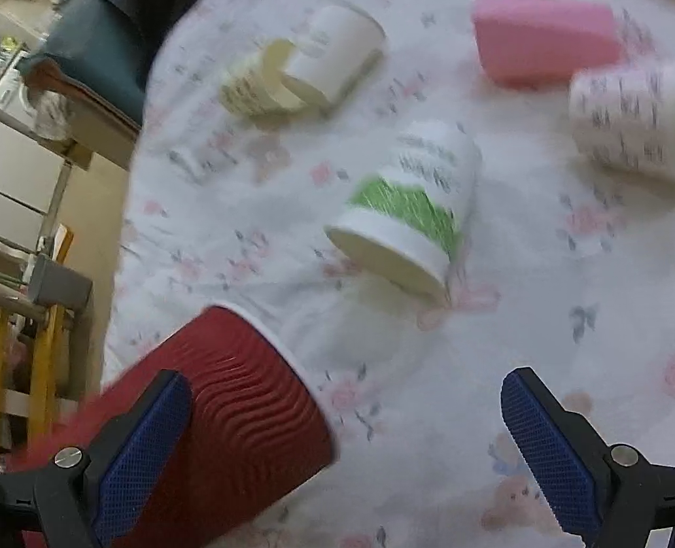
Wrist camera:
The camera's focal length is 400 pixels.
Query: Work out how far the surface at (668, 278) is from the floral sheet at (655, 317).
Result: 0.023 m.
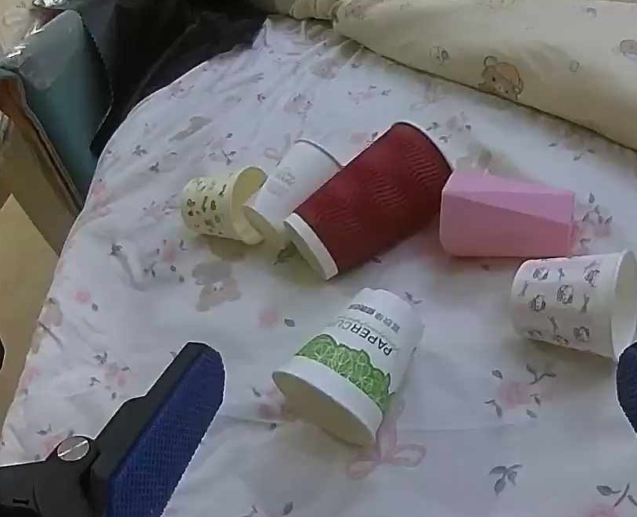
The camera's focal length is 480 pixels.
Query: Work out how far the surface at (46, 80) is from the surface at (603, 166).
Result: 0.659 m.
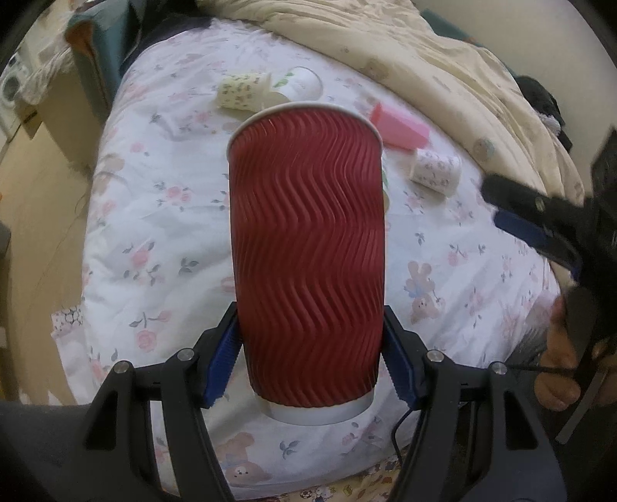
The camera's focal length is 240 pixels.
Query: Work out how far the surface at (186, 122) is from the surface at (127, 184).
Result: 0.127 m.
